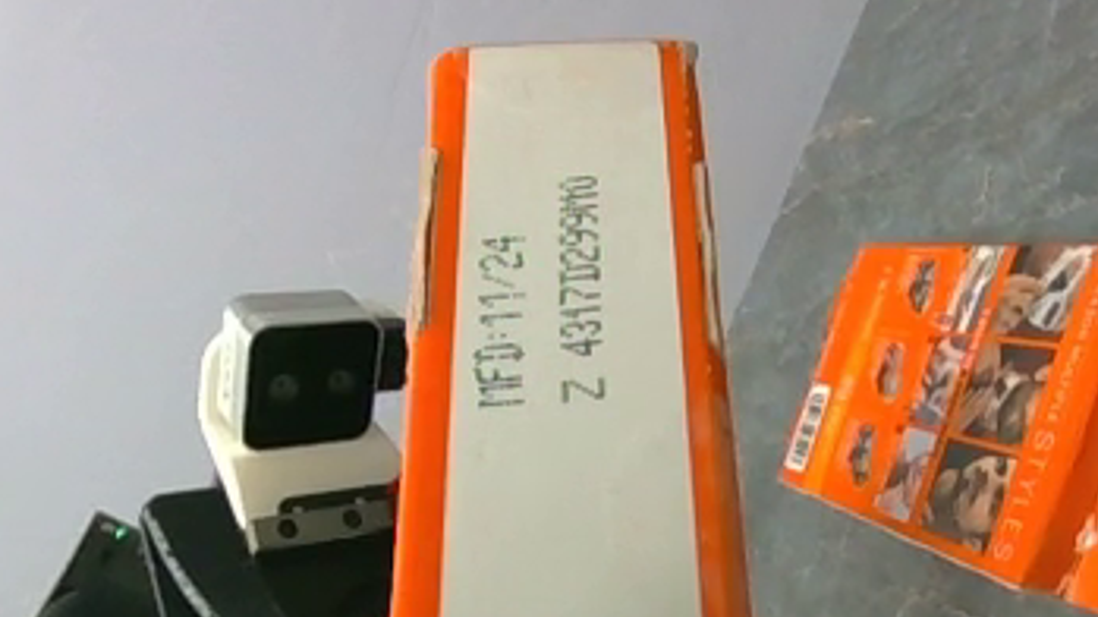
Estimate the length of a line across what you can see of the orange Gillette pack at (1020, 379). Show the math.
Physical size ≈ 9.8 cm
Opposite edges: (958, 562), (1066, 246)
Size in the image = √((1066 - 958)² + (562 - 246)²) = 334 px
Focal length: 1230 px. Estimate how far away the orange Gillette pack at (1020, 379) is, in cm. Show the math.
Distance from the camera = focal length × physical size / size in the image = 1230 × 9.8 / 334 = 36.1 cm
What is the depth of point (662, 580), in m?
0.079
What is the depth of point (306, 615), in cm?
34.6
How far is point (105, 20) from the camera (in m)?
0.636
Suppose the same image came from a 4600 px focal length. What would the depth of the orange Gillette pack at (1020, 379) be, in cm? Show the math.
Distance from the camera = focal length × physical size / size in the image = 4600 × 9.8 / 334 = 135.0 cm
